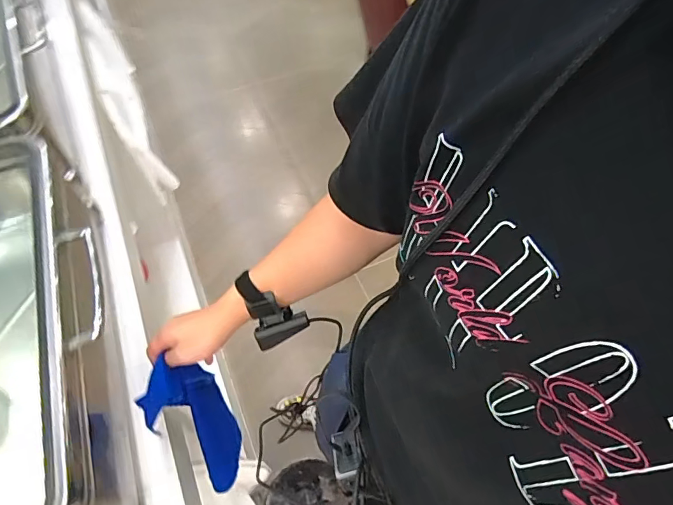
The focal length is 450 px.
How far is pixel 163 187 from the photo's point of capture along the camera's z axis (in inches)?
60.13

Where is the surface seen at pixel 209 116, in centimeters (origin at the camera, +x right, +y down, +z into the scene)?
(-58.7, -63.0, 215.8)

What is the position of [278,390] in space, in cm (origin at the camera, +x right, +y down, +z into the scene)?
(-18.2, 43.9, 141.6)

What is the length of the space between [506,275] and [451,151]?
71mm

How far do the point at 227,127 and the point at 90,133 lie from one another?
1.143 metres

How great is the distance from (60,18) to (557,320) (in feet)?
4.640

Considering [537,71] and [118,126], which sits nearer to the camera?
[537,71]

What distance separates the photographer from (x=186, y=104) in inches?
82.09

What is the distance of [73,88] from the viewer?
1137 mm

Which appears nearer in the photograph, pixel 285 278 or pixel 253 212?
pixel 285 278

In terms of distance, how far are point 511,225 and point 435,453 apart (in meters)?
0.195

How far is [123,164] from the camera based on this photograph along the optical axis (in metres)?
1.383

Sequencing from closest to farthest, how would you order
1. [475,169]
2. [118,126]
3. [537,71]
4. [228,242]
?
1. [537,71]
2. [475,169]
3. [118,126]
4. [228,242]

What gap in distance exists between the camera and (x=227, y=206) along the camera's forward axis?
1871 millimetres

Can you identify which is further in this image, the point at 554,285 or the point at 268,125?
the point at 268,125

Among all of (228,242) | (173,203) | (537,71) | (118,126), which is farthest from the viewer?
(228,242)

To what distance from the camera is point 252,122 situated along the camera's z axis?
88.96 inches

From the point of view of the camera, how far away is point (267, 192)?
199.4 centimetres

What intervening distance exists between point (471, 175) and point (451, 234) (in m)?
0.036

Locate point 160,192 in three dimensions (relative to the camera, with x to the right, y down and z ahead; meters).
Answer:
(-0.581, -0.195, 1.528)

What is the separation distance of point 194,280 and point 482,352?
1.479 meters

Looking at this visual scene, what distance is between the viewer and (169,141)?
198.1cm

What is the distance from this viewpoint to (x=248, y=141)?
222.1cm
